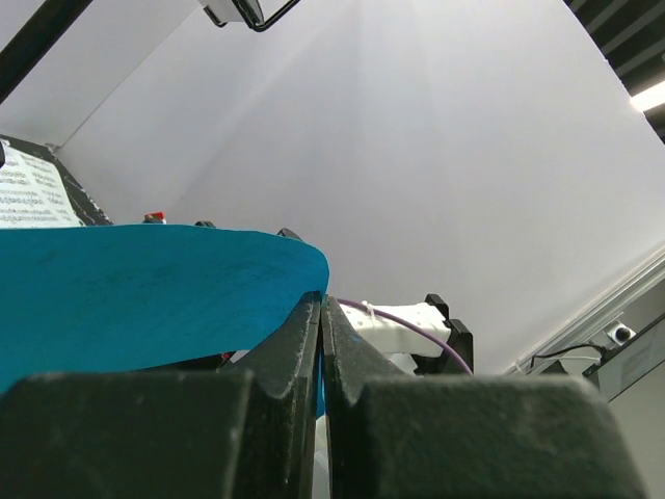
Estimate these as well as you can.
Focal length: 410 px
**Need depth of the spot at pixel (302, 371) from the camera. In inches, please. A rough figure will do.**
approx. 3 in

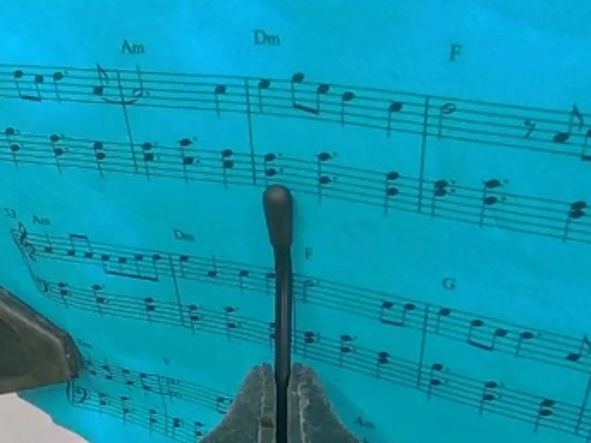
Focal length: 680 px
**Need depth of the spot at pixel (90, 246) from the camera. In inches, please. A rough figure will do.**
approx. 7 in

